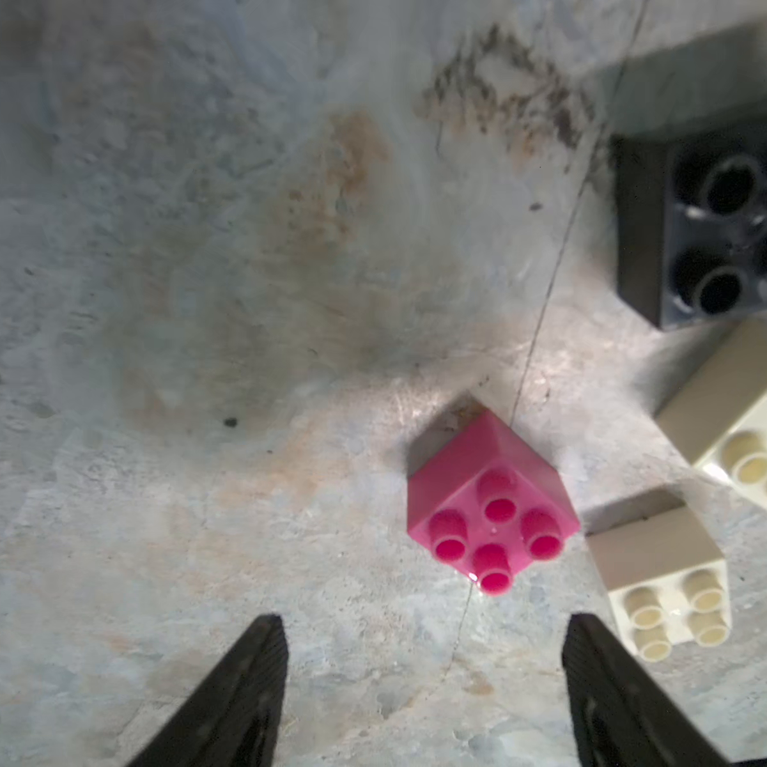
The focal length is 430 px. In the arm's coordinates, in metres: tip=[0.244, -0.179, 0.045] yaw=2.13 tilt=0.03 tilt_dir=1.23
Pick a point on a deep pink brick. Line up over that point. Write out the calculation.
Deep pink brick: at (491, 515)
Going straight down, the gripper lands at: (420, 506)
Offset right in the picture ≈ 0.016 m
Offset up in the picture ≈ 0.018 m, ignoring height (the point only appears below the landing spot because of the viewpoint)
Picture right, in the arm's axes = (cos(yaw), sin(yaw)) = (cos(2.13), sin(2.13)) = (-0.531, 0.848)
Picture up, in the arm's axes = (-sin(yaw), cos(yaw)) = (-0.848, -0.531)
Move = offset right * picture right + offset up * picture up = 0.016 * (-0.531, 0.848) + 0.018 * (-0.848, -0.531) = (-0.024, 0.004) m
New position = tip + move = (0.244, -0.179) + (-0.024, 0.004) = (0.220, -0.175) m
Distance to move = sqrt((-0.024)^2 + 0.004^2) = 0.024 m
Lined up before the move (within 0.02 m)? 0.024 >= 0.02, so no
